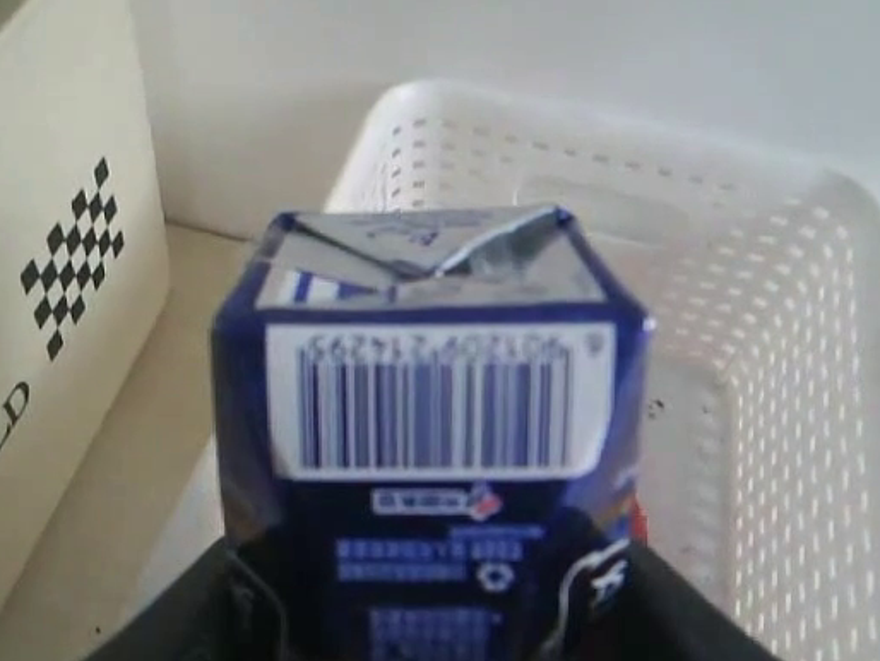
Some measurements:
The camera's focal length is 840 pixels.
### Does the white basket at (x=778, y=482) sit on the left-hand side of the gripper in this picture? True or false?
false

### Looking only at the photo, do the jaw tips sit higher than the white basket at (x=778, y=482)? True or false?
false

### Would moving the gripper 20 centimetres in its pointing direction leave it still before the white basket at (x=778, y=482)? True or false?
false

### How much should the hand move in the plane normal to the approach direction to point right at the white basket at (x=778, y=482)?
10.0 centimetres to the right, then 4.2 centimetres down

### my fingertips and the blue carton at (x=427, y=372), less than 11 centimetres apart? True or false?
true

